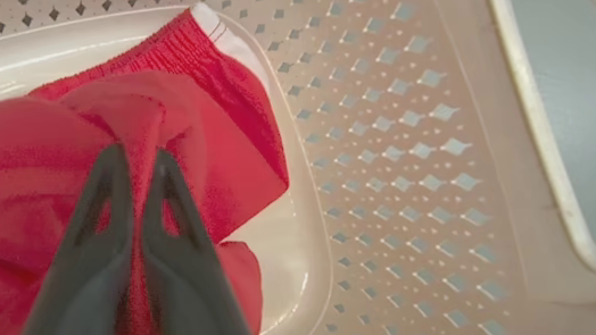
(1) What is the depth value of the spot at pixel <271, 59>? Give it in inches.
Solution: 8.5 in.
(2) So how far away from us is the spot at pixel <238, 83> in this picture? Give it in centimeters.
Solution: 20.2 cm.
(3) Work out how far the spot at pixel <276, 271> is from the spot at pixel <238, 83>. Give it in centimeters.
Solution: 8.4 cm.
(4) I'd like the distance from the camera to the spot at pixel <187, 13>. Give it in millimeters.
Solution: 200 mm.
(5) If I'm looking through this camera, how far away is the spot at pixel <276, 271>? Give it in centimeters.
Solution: 24.4 cm.
